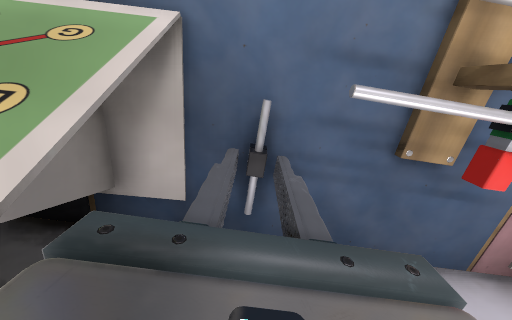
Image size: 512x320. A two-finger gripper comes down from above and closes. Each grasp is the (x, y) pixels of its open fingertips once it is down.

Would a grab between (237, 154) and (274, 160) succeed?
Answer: Yes

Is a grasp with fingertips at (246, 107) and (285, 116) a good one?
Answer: No

